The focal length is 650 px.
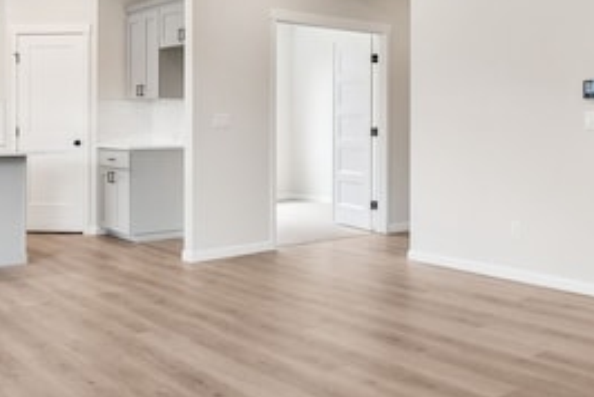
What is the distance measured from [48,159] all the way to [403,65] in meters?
4.05

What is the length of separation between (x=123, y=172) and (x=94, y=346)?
10.6ft

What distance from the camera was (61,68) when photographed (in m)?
6.96

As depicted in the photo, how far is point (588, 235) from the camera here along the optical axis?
4.71 metres

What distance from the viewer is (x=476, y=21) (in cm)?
520

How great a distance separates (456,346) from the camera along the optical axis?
367cm

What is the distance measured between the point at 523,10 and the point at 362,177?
2.97 metres

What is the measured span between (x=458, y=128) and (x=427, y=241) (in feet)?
3.36

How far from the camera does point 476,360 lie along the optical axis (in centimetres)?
348

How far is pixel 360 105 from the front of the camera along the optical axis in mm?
7356

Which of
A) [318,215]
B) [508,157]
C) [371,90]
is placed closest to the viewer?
[508,157]

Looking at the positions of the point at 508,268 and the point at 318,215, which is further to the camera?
the point at 318,215

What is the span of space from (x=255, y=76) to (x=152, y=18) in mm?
1618

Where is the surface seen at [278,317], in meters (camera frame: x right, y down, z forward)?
(-0.13, 0.72, 4.17)

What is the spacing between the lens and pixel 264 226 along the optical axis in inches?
243

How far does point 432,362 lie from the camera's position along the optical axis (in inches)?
135

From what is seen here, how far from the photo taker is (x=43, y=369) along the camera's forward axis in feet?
10.7

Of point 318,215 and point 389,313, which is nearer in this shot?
point 389,313

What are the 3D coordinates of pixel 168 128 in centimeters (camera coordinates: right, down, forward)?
(-148, -83, 739)

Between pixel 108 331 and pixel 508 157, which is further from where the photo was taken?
pixel 508 157

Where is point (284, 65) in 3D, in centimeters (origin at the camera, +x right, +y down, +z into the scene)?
(-21, -217, 1034)

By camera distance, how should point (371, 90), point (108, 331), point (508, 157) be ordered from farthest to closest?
1. point (371, 90)
2. point (508, 157)
3. point (108, 331)

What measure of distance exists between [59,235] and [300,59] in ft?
15.9
